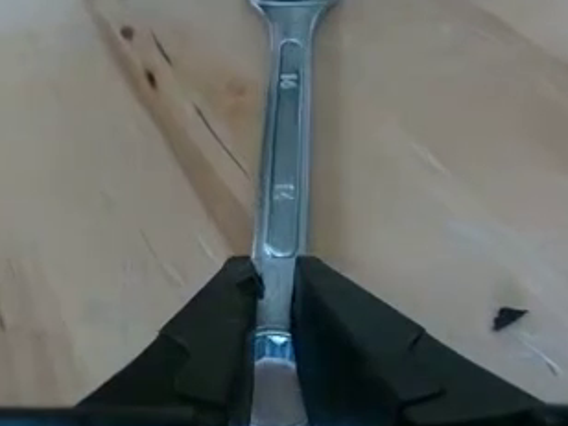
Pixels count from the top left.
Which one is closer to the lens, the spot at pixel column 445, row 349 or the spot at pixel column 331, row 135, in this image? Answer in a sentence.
It looks like the spot at pixel column 445, row 349 is nearer.
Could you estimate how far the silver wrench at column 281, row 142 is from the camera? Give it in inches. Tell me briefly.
Roughly 4.5 inches.
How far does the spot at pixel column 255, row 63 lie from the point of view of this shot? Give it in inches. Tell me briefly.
I'd say 4.9 inches.
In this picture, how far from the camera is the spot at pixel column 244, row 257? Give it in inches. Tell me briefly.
The depth is 4.1 inches.
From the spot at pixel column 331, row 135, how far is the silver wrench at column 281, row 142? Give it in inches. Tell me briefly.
Approximately 0.4 inches.
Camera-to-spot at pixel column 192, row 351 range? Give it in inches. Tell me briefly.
Roughly 2.7 inches from the viewpoint.
